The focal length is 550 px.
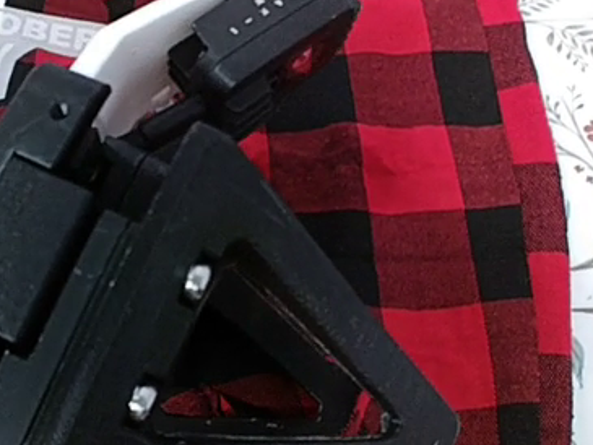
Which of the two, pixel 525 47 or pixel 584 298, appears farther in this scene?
pixel 525 47

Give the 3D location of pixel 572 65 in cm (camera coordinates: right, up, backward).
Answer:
(13.5, 7.7, -24.1)

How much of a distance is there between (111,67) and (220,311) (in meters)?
0.061

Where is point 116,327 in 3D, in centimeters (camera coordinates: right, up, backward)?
(-2.6, -1.5, -7.8)

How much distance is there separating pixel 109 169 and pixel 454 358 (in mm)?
144

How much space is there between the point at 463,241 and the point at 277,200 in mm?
129

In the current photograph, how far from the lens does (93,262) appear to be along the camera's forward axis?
3.15 inches

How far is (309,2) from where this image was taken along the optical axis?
0.451ft

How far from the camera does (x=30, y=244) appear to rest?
75 millimetres

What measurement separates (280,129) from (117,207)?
142 millimetres

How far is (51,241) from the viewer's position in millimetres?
76

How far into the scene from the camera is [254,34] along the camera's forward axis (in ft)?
0.430

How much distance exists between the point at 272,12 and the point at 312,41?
0.014 m

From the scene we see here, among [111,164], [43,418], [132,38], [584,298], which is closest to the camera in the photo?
[43,418]

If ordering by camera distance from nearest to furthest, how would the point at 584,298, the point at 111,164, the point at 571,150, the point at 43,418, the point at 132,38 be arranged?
1. the point at 43,418
2. the point at 111,164
3. the point at 132,38
4. the point at 584,298
5. the point at 571,150

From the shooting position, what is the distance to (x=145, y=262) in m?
0.081

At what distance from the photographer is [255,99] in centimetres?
13.7

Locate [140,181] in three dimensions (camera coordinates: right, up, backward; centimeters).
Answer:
(-2.7, 0.7, -9.4)

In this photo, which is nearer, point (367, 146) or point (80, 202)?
point (80, 202)

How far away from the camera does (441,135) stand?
223mm

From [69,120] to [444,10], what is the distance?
0.211 metres

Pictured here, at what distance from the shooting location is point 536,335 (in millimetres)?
185

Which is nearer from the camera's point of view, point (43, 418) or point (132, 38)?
point (43, 418)
